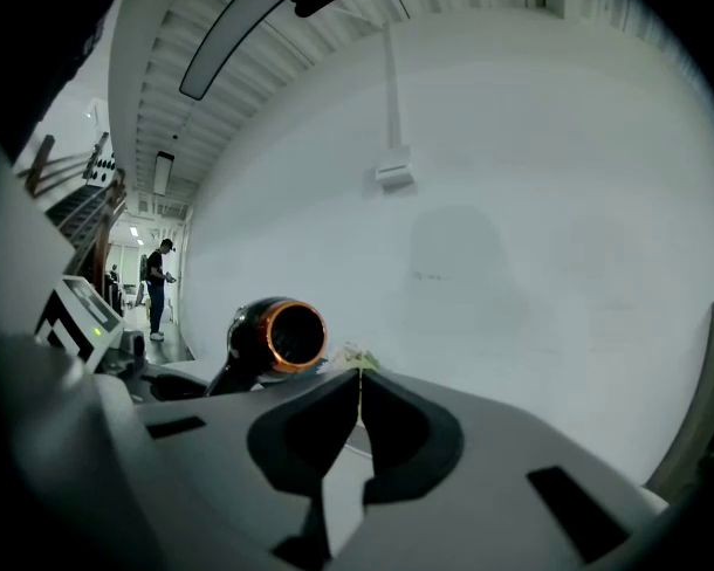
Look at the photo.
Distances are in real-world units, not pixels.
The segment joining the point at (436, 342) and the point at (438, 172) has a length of 38.0 cm.
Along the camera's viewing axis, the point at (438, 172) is 33.8 cm out.
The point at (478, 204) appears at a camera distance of 29.8 cm.
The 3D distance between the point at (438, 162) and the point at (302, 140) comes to 60.2 cm.
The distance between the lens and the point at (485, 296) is 29.4 cm.
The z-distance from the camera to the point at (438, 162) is 33.7 cm.
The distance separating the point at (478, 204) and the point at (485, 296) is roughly 19.0 cm.
